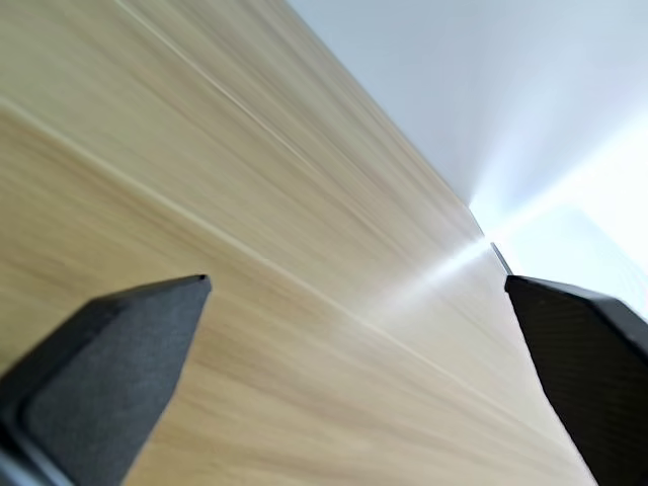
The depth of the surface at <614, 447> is 0.054 m.
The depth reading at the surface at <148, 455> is 0.096 m.
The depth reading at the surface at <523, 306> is 0.086 m.
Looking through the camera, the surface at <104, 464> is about 0.052 m away.
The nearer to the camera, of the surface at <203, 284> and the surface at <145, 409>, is the surface at <145, 409>.
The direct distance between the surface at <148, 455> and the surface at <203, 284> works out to 0.059 m.
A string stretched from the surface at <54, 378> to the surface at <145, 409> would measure 0.024 m.
